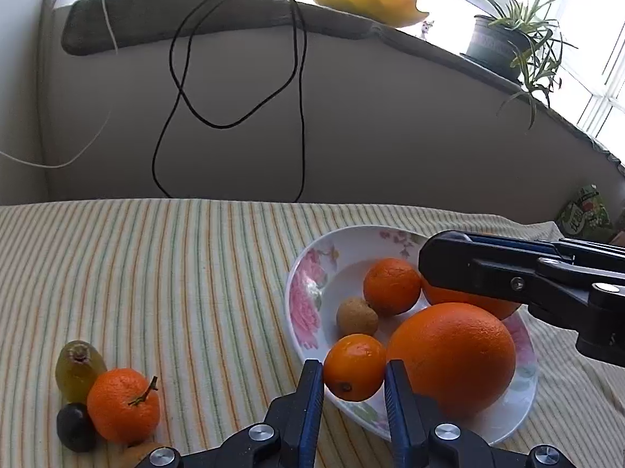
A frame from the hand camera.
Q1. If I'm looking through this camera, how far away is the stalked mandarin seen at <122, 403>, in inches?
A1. approximately 4.4 inches

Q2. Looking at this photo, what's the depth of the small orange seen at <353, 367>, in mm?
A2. approximately 114 millimetres

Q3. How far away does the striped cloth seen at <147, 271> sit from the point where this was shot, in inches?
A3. approximately 7.7 inches

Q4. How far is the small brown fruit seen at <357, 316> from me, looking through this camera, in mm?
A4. approximately 194 millimetres

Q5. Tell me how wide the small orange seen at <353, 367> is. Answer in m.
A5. approximately 0.022 metres

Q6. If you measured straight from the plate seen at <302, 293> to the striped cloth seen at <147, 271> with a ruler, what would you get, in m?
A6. approximately 0.113 metres

